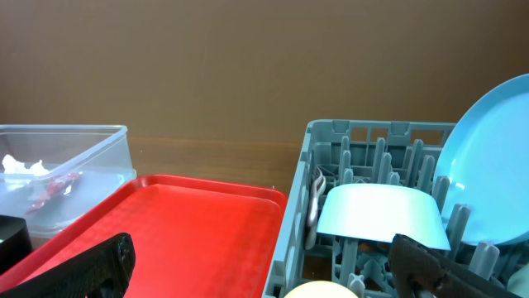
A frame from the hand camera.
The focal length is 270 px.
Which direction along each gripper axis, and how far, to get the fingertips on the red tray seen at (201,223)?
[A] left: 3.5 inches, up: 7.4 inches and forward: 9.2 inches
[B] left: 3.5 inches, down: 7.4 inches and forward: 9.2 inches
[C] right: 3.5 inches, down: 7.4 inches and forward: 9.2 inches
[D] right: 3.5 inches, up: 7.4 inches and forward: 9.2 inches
B
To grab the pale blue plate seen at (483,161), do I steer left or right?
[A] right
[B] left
A
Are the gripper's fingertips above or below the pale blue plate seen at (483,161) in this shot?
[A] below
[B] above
A
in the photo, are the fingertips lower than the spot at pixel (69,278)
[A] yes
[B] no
B
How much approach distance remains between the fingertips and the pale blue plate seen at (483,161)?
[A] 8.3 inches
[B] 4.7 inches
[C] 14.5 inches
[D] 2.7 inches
A
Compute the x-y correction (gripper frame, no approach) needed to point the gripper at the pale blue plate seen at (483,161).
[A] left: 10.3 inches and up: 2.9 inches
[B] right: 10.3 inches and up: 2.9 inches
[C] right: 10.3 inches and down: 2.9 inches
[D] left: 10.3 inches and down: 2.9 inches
C
